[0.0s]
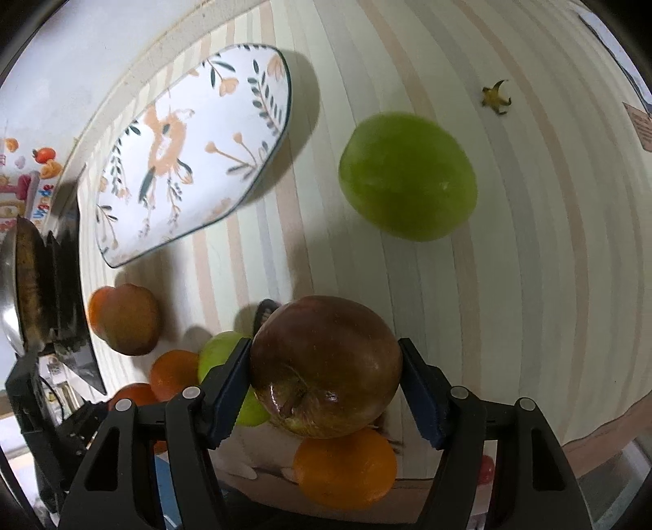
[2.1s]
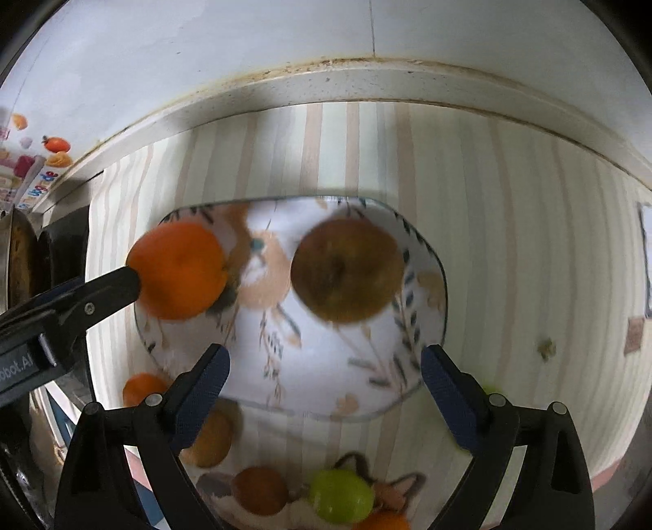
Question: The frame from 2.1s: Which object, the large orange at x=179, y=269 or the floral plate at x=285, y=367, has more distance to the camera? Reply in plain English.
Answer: The floral plate is more distant.

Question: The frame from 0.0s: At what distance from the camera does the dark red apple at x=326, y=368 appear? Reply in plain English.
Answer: It's 7.9 centimeters away.

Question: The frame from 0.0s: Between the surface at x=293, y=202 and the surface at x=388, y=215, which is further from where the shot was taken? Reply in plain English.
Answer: That's the surface at x=293, y=202.

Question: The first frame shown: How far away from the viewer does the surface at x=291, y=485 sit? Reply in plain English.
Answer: It's about 16.5 centimeters away.

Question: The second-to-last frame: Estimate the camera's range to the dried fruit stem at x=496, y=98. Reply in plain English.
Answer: It's roughly 9.5 centimeters from the lens.

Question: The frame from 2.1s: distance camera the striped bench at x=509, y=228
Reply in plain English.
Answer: The depth is 16.7 centimeters.

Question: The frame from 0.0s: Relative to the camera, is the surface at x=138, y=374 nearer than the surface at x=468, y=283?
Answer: no

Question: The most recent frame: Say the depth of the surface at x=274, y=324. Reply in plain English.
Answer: Estimated at 19.4 centimeters.

